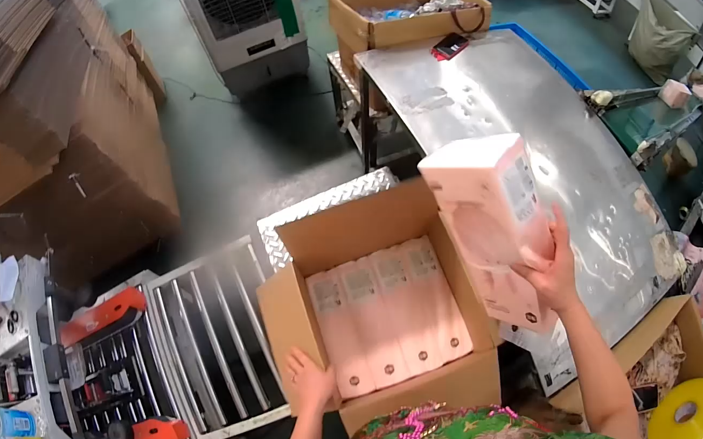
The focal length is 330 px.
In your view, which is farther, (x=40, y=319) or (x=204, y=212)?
(x=204, y=212)

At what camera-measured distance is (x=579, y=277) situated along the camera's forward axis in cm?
64.0

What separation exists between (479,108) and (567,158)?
0.305m

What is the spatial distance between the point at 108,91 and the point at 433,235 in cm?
144.6

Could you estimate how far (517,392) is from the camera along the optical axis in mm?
816

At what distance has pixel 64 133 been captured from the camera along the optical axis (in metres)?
0.767

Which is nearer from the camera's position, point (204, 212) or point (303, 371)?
point (303, 371)

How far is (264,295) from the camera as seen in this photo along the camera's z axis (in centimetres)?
75.3

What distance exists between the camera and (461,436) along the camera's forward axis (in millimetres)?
260

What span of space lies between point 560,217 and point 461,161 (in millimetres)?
172

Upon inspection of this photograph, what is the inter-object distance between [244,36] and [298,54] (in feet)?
1.285

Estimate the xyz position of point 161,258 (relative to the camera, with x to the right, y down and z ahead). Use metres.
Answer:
(-1.080, 0.207, 1.669)

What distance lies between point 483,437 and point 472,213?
12.17 inches

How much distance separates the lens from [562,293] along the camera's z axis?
1.351 ft

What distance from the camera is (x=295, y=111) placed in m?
2.038

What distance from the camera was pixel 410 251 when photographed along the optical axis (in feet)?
2.868

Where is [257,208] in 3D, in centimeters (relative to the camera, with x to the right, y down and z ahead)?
(-47.3, -5.8, 164.7)

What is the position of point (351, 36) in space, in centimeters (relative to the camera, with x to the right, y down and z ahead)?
(1.4, -66.2, 106.8)

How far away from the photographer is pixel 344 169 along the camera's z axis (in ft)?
5.737

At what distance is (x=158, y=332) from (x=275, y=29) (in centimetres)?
161.5
